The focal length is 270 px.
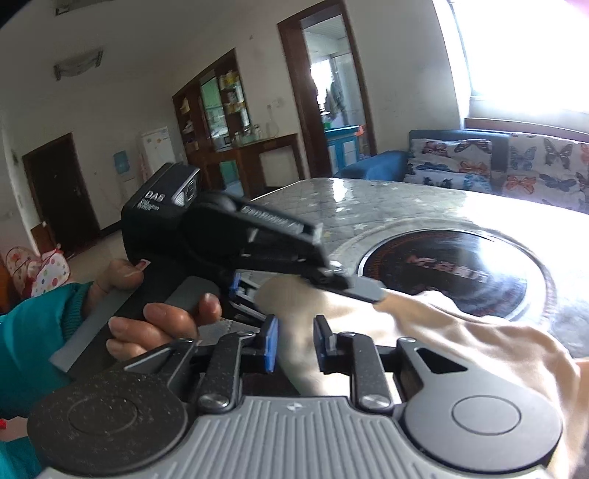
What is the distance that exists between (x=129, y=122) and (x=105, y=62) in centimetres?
130.7

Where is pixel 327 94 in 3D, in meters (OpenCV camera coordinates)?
(0.521, -2.504, 3.750)

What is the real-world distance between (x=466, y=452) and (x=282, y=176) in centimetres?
329.1

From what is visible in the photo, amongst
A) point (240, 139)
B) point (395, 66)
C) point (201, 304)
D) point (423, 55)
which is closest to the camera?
point (201, 304)

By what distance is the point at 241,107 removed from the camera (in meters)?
3.346

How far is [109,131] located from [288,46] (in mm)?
3437

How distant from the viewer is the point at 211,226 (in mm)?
154

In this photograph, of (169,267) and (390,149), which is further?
(390,149)

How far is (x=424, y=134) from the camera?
171.4cm

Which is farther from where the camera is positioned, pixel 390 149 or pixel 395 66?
pixel 390 149

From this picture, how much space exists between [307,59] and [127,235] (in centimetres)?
308.8

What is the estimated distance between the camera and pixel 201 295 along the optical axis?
0.169 m

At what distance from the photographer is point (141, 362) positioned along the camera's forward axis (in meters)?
0.069

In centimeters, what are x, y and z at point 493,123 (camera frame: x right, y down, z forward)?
(153.1, -100.7, 151.7)

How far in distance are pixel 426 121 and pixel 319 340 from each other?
219.6 cm

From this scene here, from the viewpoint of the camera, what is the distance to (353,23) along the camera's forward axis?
1.661 m

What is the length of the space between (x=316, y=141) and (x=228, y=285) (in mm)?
2907

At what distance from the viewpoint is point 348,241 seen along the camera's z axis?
0.431m

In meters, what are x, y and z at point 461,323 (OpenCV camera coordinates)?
(0.142, 0.058, 0.197)

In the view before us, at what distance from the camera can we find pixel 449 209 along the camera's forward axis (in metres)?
0.464

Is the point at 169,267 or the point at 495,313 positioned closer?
the point at 169,267

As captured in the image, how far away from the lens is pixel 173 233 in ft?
0.532

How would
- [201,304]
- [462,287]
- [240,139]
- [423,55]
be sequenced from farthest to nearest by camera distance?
[240,139] > [423,55] > [462,287] > [201,304]
